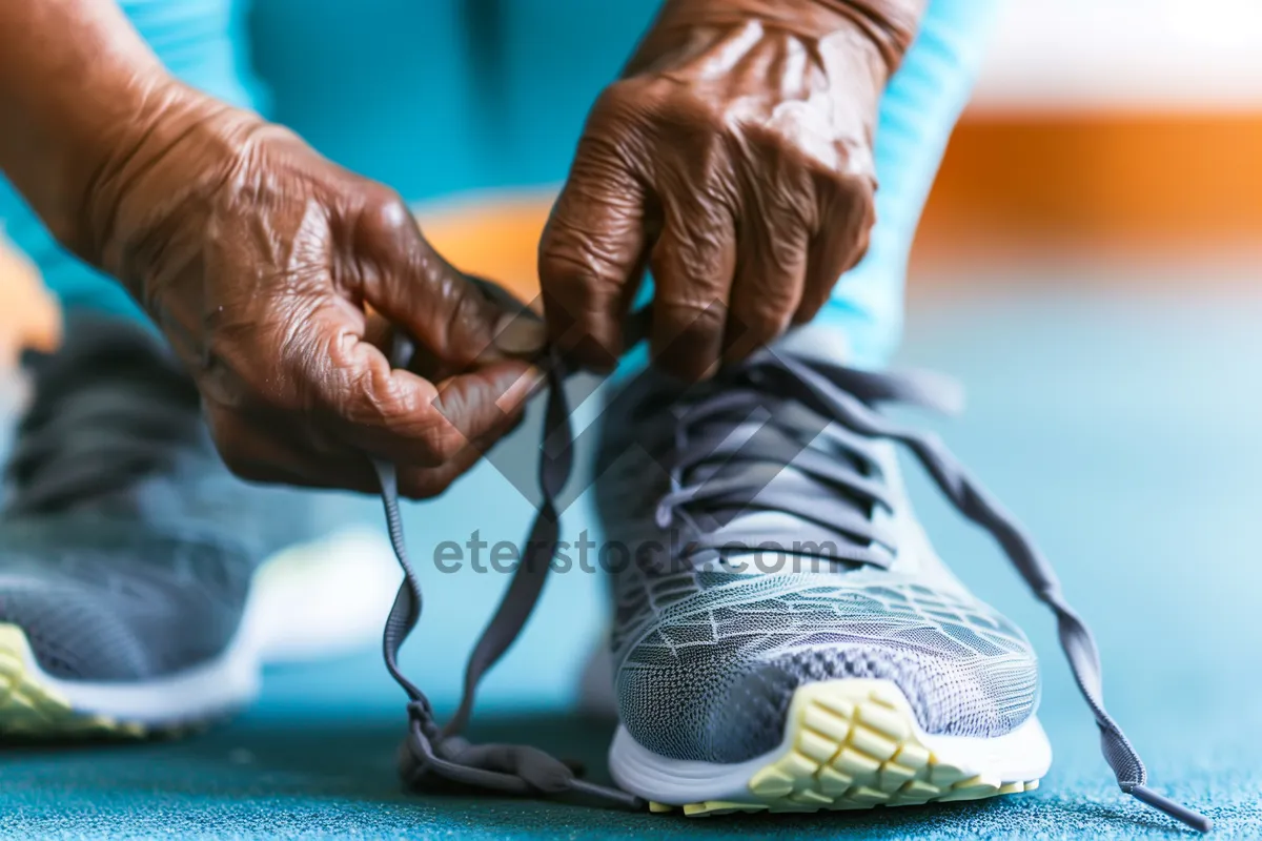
Input: how far the white midsole at pixel (734, 777) from the yellow rubber outsole at pixel (853, 758)
1. 31 mm
2. 14 mm
3. 68 mm
Output: 1.
Input: Based on this photo, what's the distance between the surface at (694, 306) and the surface at (660, 408)?
1. 71 mm
2. 112 mm
Output: 1.
Input: Compute the norm of the vector from the surface at (730, 601) to the surface at (227, 494).
1. 437 mm
2. 221 mm
Output: 2.
Input: The surface at (227, 494) vs the yellow rubber outsole at pixel (853, 758): is the first one farther from the camera?
1. Yes
2. No
Output: 1.
Input: Is the surface at (730, 601) farther from the camera than the surface at (660, 408)?
1. Yes
2. No
Output: 2.
